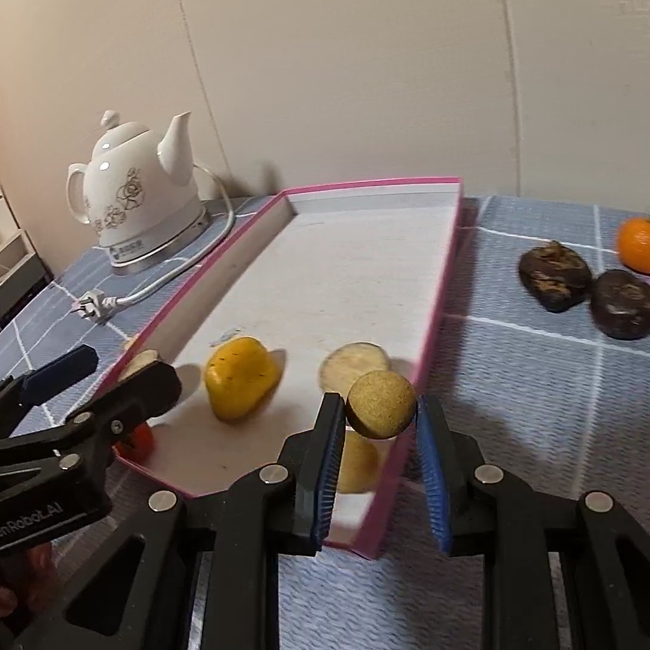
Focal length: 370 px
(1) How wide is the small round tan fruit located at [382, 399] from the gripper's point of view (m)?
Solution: The small round tan fruit located at [382, 399]: about 0.022 meters.
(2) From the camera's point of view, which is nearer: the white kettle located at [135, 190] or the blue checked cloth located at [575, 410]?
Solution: The closer one is the blue checked cloth.
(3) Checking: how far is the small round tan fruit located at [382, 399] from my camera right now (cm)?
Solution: I'd say 11.2 centimeters.
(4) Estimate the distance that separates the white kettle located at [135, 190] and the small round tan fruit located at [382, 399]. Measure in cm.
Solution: My estimate is 37.3 centimeters.
